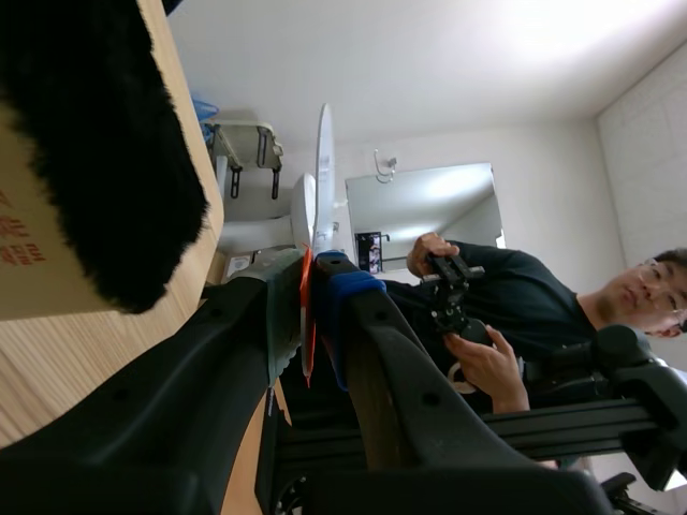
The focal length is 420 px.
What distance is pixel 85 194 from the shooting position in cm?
10.8

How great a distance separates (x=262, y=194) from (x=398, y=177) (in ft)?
2.813

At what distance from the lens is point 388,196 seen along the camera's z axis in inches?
113.49

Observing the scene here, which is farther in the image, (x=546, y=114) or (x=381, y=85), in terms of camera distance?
(x=546, y=114)

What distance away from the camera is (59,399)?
0.780 ft

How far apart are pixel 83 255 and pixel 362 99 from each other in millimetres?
2128

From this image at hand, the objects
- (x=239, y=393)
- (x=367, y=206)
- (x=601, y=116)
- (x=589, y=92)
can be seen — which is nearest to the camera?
(x=239, y=393)

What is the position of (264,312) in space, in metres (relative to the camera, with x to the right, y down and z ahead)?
(-0.020, 0.013, 0.096)

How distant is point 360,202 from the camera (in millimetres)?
2912

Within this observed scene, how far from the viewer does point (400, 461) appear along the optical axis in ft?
0.198

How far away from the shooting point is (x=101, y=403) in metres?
0.060

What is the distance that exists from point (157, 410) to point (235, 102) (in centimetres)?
214.8

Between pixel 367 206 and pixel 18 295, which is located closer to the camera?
pixel 18 295

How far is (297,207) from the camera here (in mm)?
2270

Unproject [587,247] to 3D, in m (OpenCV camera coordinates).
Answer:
(1.414, -0.046, 2.481)

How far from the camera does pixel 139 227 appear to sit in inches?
5.00

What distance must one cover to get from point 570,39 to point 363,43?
34.53 inches
